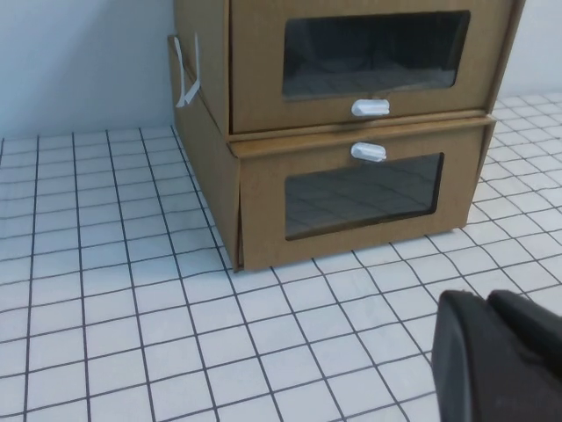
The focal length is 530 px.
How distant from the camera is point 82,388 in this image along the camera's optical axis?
0.429 metres

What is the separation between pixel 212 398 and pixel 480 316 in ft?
1.184

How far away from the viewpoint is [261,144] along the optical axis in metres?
0.477

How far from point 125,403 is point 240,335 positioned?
0.110 metres

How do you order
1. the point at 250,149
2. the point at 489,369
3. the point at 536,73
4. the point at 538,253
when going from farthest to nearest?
the point at 536,73 → the point at 538,253 → the point at 250,149 → the point at 489,369

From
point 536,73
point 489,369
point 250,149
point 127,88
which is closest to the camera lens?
point 489,369

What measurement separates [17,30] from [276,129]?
0.417m

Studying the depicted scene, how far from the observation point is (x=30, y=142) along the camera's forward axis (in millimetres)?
735

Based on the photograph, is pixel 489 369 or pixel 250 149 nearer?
pixel 489 369

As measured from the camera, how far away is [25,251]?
21.96 inches

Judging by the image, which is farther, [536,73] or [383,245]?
[536,73]

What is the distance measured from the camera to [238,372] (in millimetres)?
447

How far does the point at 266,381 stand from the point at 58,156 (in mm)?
444

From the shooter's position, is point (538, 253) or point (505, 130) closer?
point (538, 253)

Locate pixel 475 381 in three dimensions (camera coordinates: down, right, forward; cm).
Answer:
(2.5, 2.9, 8.2)

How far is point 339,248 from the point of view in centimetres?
56.6

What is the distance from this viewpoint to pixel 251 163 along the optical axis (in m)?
0.476

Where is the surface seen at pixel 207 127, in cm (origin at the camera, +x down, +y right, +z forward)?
(-9.4, -7.9, 56.3)

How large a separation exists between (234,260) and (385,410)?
20.2 centimetres

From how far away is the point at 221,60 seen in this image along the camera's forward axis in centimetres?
44.5

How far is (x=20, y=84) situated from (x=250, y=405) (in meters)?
0.548

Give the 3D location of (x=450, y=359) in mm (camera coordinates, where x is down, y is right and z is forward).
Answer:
(28, 33, 106)

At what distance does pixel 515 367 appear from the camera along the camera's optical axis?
85mm
